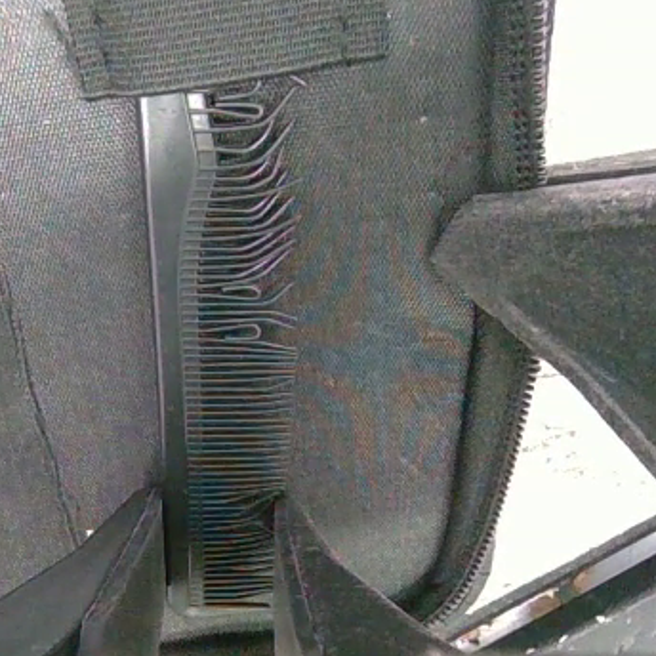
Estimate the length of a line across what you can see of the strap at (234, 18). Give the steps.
Actual size ≈ 4.4 cm
Opposite edges: (72, 34), (383, 5)
Apparent size = √((383 - 72)² + (34 - 5)²) = 312 px
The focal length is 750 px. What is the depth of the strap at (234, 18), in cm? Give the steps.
Distance from the camera = focal length × actual size / apparent size = 750 × 4.4 / 312 = 10.6 cm
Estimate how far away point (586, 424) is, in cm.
16.9
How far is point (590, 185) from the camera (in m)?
0.105
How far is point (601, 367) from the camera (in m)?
0.108
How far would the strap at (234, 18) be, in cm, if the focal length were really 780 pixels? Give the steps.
Distance from the camera = focal length × actual size / apparent size = 780 × 4.4 / 312 = 11.0 cm
